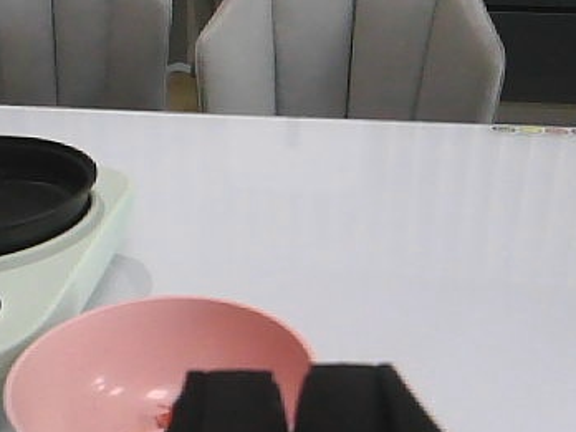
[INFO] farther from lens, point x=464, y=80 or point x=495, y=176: Point x=464, y=80
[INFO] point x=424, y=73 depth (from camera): 1.30 meters
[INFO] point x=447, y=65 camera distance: 1.26 meters
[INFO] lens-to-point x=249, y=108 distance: 1.32 meters
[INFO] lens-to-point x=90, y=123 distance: 0.87 meters
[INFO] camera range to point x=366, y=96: 1.35 meters
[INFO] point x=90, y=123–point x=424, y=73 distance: 0.62 meters
